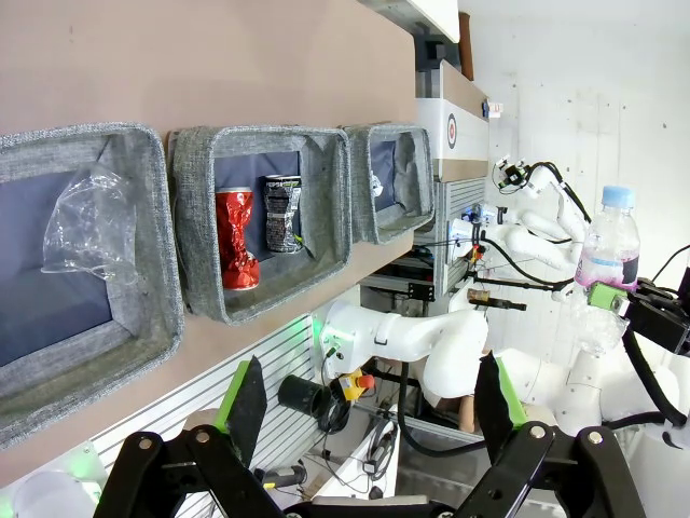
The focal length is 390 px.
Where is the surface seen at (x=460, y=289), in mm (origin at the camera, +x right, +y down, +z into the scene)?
(674, 147, 2268)

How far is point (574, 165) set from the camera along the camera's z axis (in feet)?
10.038

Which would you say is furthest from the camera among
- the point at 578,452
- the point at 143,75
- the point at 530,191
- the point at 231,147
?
the point at 530,191

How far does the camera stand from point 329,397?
89.4 cm

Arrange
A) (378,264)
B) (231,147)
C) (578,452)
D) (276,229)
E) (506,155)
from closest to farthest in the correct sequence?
(578,452) → (231,147) → (276,229) → (378,264) → (506,155)

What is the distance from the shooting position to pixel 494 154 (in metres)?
3.422

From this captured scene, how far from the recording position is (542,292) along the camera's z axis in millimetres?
3423

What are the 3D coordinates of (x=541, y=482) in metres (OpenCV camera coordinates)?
(0.055, 0.062, 0.090)

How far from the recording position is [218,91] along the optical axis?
44.5cm

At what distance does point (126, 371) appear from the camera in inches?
12.25

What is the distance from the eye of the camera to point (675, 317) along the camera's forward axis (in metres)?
0.263

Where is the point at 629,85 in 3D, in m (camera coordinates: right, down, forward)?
(2.543, -1.623, 2.607)

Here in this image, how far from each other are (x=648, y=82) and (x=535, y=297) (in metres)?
2.376

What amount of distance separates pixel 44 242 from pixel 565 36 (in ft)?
13.124

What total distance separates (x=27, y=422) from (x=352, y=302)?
918 millimetres

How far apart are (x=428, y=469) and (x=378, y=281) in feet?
6.425

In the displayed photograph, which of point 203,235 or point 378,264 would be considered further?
point 378,264

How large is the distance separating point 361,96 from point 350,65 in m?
0.073

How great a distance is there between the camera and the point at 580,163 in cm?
302.5

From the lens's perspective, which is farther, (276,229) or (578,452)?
(276,229)

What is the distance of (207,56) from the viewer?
418 mm

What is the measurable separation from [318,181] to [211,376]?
41.0cm

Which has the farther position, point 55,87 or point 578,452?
point 55,87
